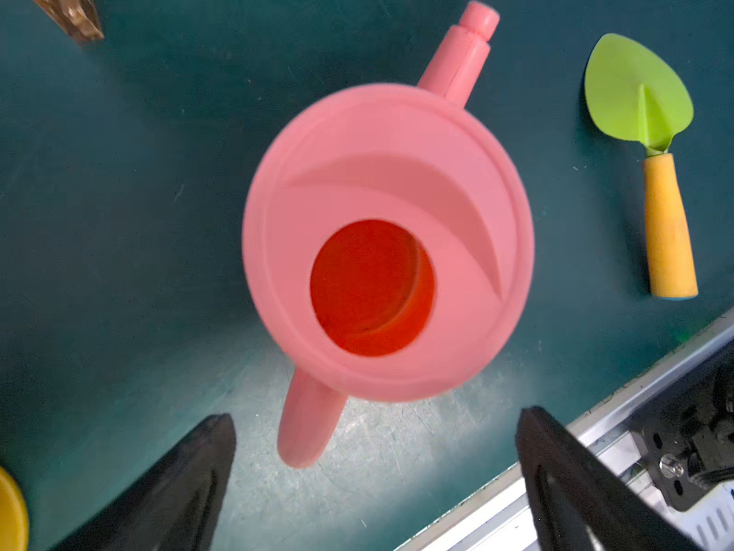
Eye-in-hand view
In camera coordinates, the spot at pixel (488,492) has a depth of 23.0 cm.
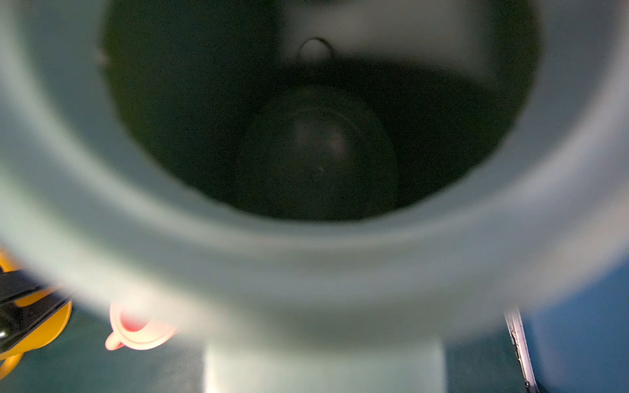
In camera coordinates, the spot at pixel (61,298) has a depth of 27.9 cm.
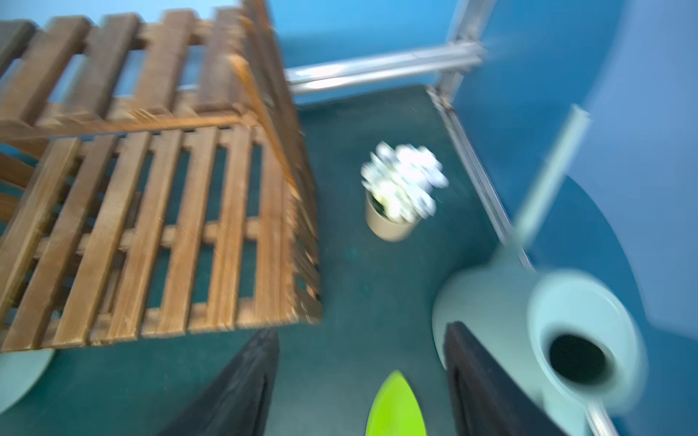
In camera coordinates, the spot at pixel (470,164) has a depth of 47.8 cm.
